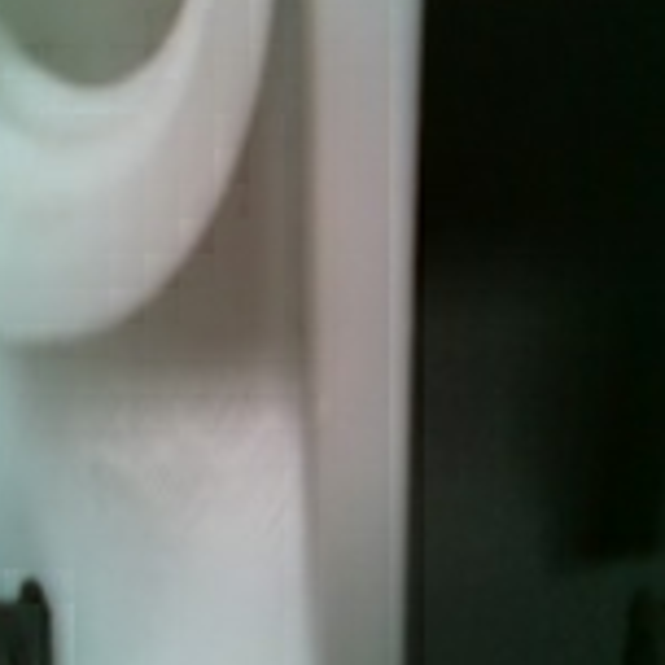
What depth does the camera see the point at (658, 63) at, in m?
0.082 metres
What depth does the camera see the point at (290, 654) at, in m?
0.096 metres
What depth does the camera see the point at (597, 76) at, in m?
0.081 metres
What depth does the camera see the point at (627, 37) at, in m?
0.080 metres
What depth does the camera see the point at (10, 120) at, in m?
0.069 metres
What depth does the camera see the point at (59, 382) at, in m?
0.082 metres
